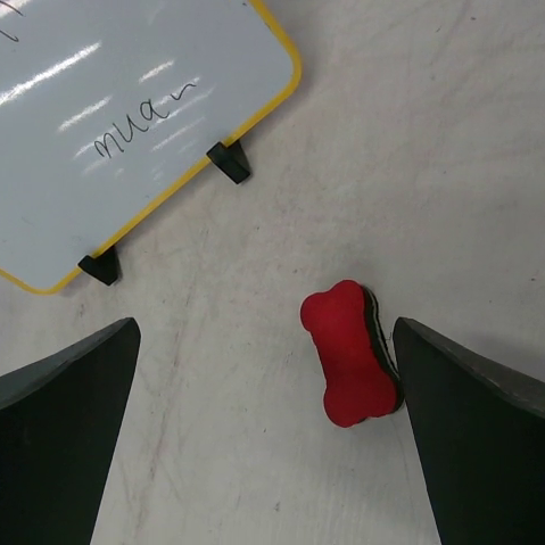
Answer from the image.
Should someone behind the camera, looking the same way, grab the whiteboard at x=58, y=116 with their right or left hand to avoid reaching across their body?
Left
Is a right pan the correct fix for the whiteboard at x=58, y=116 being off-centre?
No
